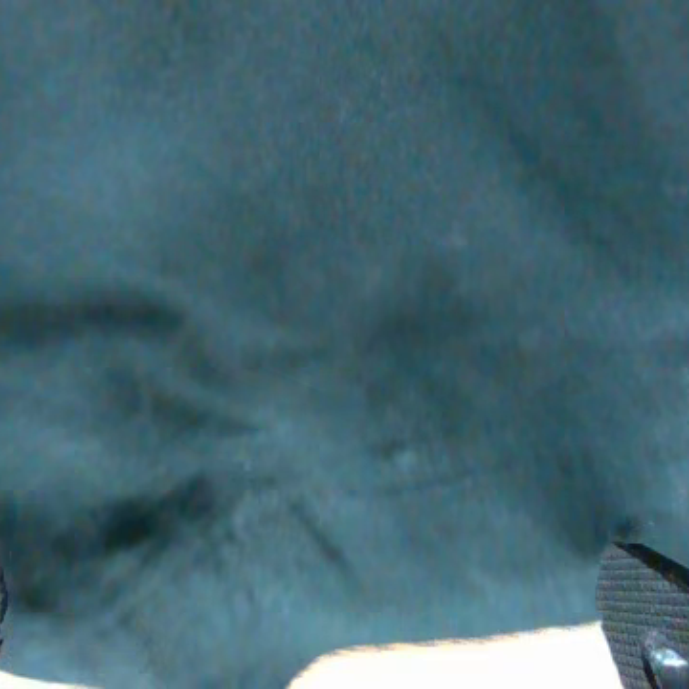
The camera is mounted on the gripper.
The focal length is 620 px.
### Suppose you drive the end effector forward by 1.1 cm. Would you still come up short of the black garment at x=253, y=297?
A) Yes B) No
A

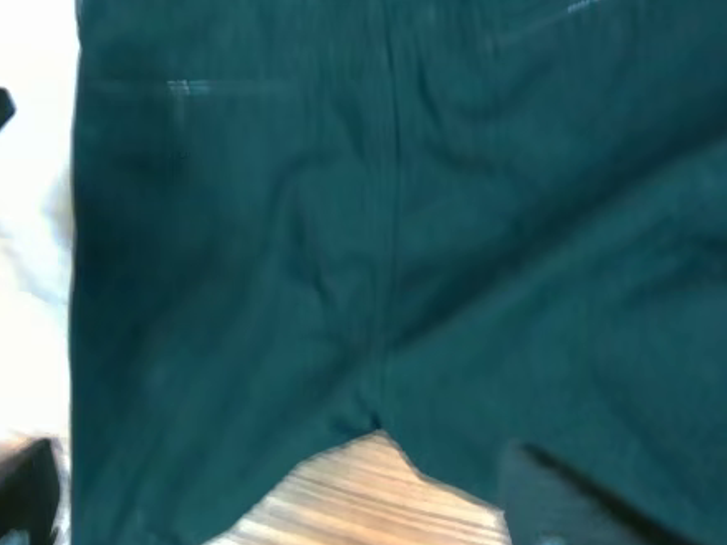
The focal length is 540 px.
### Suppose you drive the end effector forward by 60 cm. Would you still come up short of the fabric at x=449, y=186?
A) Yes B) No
B

